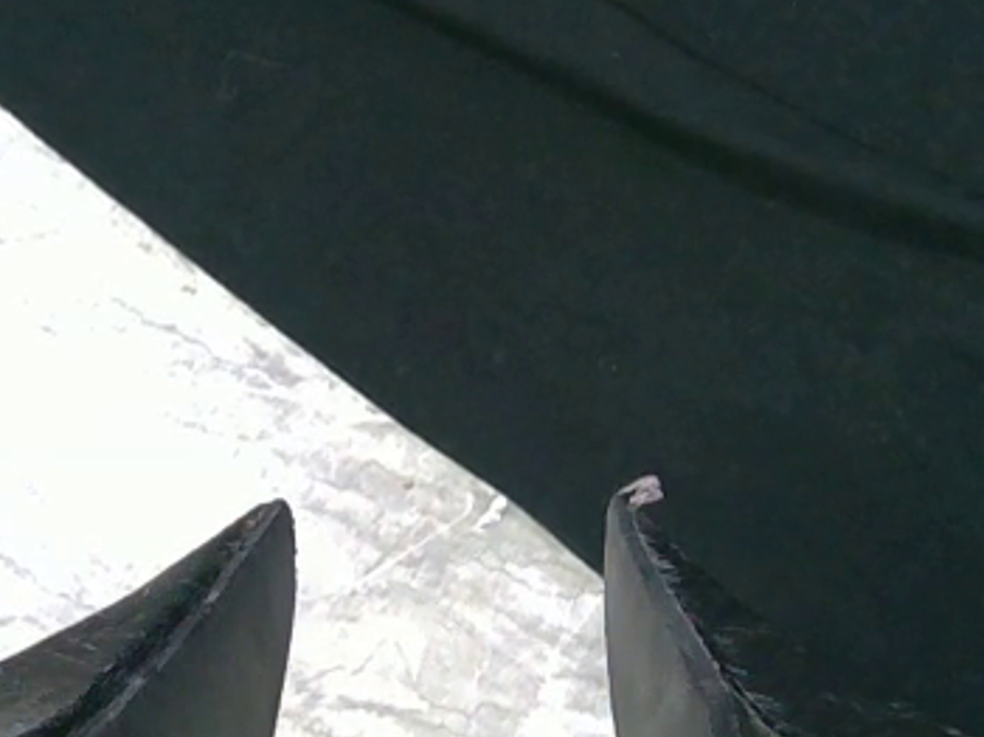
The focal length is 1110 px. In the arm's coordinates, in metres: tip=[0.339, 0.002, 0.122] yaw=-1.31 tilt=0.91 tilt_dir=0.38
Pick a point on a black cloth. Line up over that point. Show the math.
Black cloth: at (827, 127)
Spot straight below the gripper: (537, 490)
Offset right in the image ≈ 0.065 m
Offset up in the image ≈ 0.082 m
Image right, in the arm's axes = (cos(yaw), sin(yaw)) = (cos(-1.31), sin(-1.31)) = (0.258, -0.966)
Image up, in the arm's axes = (-sin(yaw), cos(yaw)) = (0.966, 0.258)
Move = offset right × image right + offset up × image up = 0.065 × (0.258, -0.966) + 0.082 × (0.966, 0.258) = (0.096, -0.042) m
Goal = tip + move = (0.339, 0.002) + (0.096, -0.042) = (0.435, -0.040) m
Length of the move = √(0.096² + (-0.042)²) = 0.105 m
Already lined up (within 0.02 m)? 0.105 ≥ 0.02, so no
